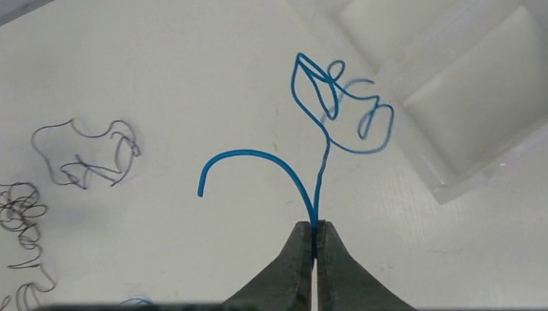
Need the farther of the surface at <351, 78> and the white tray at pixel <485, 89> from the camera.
the surface at <351, 78>
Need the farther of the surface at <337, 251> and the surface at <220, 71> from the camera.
the surface at <220, 71>
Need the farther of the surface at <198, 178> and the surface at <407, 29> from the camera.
the surface at <198, 178>
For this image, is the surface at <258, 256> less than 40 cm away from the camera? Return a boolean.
false
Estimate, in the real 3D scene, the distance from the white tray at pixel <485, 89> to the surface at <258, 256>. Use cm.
roughly 32.8 cm
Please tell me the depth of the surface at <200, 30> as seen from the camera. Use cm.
roughly 55.3 cm
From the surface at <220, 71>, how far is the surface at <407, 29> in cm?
roughly 23.8 cm
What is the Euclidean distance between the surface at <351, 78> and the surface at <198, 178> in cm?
roughly 24.6 cm
